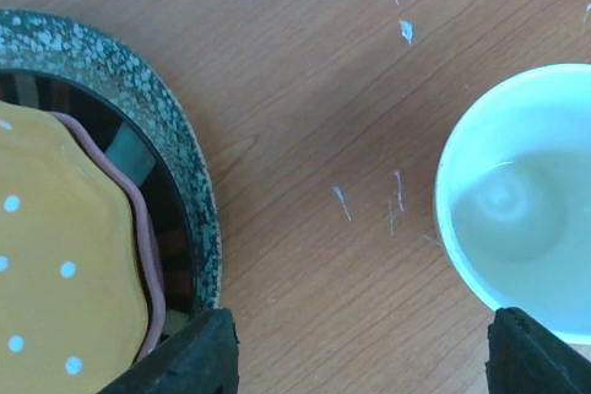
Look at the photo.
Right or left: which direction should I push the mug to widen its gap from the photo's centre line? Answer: right
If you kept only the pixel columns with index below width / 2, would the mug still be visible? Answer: no
